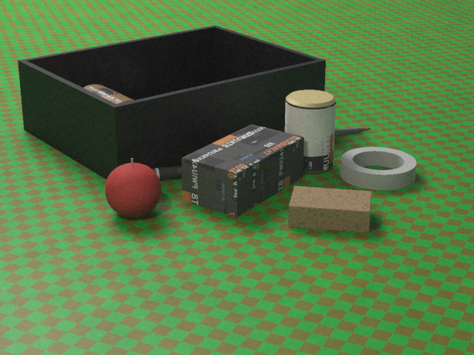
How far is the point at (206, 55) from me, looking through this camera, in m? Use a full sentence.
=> The point at (206, 55) appears at a camera distance of 1.7 m.
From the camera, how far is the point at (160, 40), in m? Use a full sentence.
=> The camera sees the point at (160, 40) at a depth of 1.6 m.
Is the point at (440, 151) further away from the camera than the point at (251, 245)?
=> yes
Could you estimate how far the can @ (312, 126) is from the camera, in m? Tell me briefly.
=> The depth at the can @ (312, 126) is 1.3 m.
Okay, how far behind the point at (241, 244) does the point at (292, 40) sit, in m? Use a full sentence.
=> The point at (292, 40) is more remote from the camera than the point at (241, 244) by 0.9 m.
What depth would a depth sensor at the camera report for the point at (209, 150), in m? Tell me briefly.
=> The depth of the point at (209, 150) is 1.3 m.
